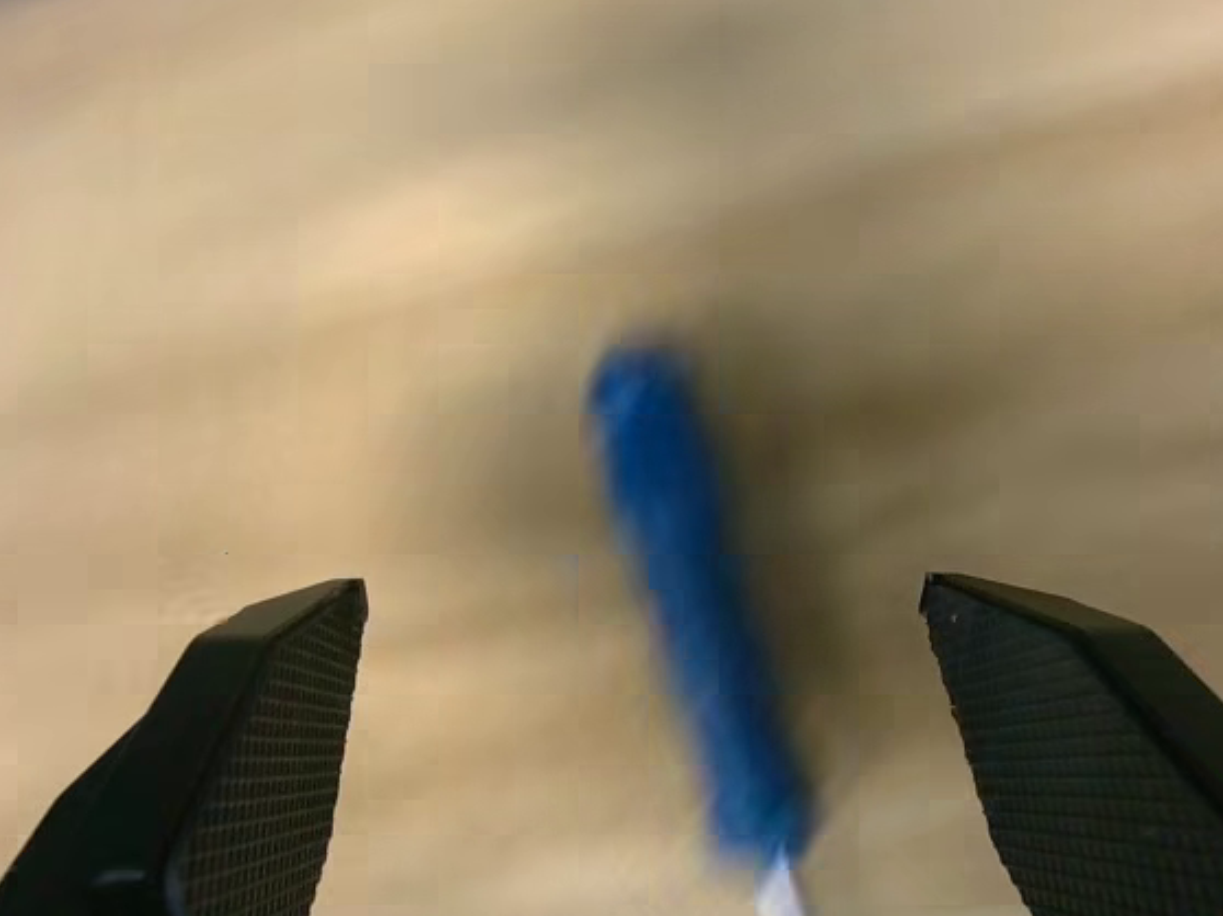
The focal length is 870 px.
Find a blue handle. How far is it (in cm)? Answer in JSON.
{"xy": [682, 581], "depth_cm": 14.6}
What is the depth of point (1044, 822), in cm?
7.9
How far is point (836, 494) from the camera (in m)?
0.15
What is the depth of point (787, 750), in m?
0.14
